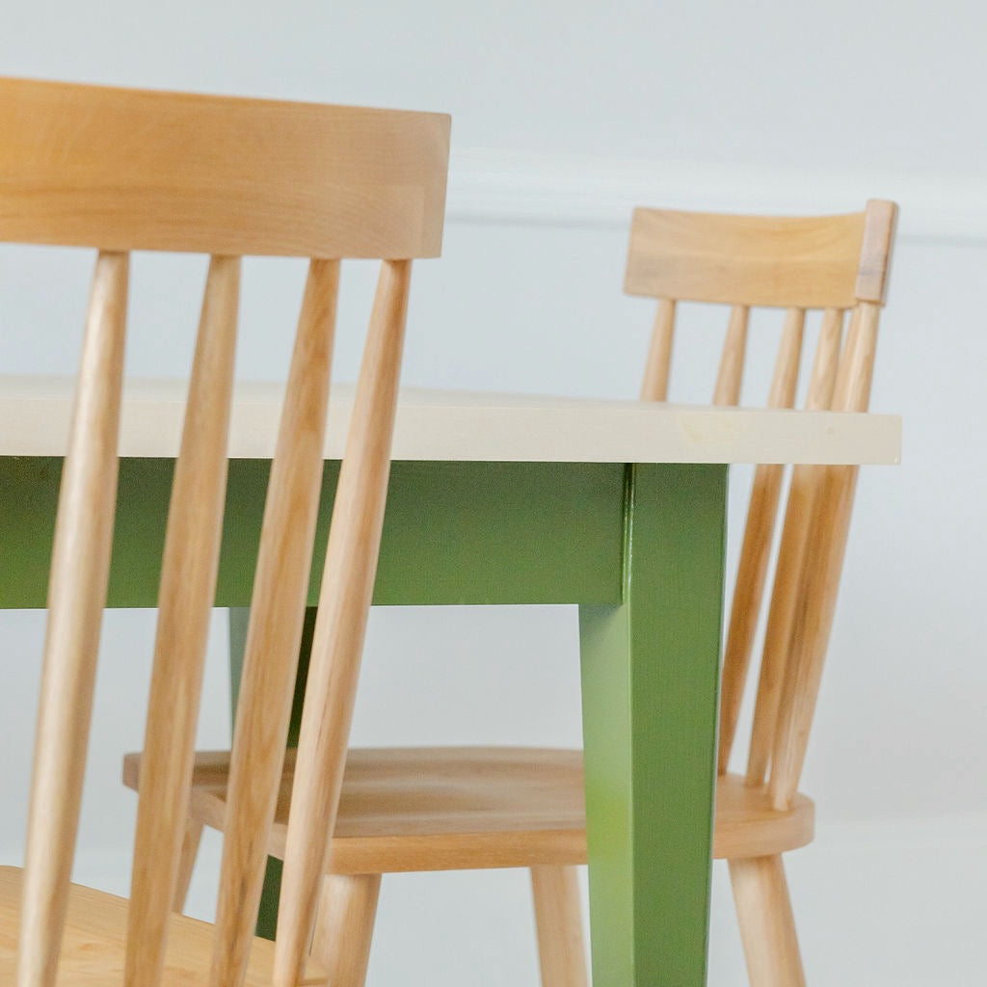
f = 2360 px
Measured from the camera, the chair leg at (x=187, y=863) is 167 centimetres away.
Of the two, the chair back rest at (x=817, y=492) and the point at (x=202, y=488), the farther is the chair back rest at (x=817, y=492).
The range from the camera to the point at (x=695, y=505) is 134 centimetres.
